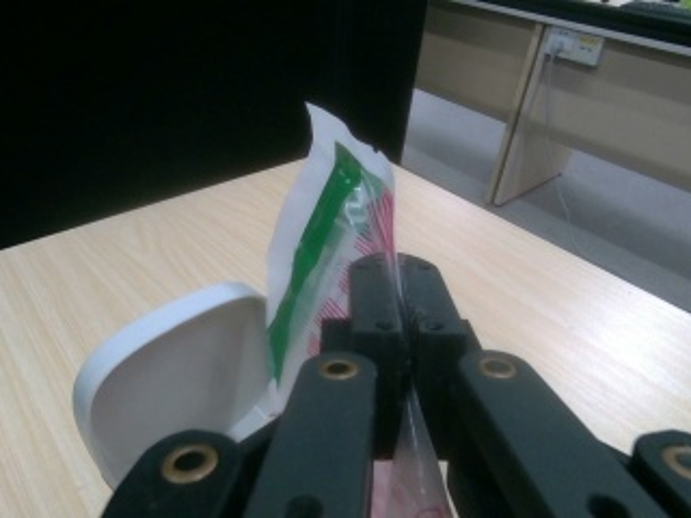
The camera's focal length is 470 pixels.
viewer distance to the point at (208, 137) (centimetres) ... 90.2
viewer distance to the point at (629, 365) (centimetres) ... 39.4
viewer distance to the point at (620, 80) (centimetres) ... 148.8
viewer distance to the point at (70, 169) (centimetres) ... 73.2
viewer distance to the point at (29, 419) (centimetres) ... 30.7
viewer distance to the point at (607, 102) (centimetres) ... 154.6
